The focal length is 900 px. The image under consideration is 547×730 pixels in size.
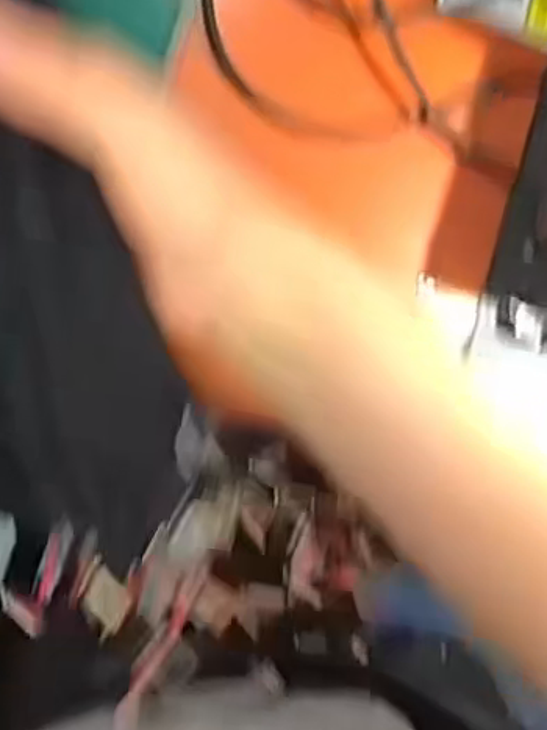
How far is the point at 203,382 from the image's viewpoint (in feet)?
0.960

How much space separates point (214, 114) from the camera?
0.367 metres

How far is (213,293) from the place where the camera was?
0.277 metres

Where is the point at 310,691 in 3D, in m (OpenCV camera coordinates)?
(0.016, 0.147, 0.400)

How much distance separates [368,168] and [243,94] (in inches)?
2.35

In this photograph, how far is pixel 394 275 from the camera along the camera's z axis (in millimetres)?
371

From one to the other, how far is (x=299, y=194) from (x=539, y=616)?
7.36 inches

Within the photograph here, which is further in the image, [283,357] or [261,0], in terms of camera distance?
[261,0]

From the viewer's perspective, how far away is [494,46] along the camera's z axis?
1.291 feet

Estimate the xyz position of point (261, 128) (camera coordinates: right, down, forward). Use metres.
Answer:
(-0.005, -0.096, 0.372)

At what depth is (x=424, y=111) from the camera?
38.1 cm

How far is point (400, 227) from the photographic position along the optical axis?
0.376m

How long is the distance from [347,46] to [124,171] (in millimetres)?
170

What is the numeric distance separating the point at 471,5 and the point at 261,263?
192 millimetres

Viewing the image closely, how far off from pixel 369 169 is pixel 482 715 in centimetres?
26.6

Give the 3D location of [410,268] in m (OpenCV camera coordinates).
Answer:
(0.056, -0.040, 0.373)

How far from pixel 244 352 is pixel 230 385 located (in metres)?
0.012

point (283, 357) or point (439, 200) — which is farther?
point (439, 200)

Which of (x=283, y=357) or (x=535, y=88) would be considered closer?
(x=283, y=357)

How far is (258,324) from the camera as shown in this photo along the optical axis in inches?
11.24

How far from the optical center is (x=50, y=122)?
236 mm
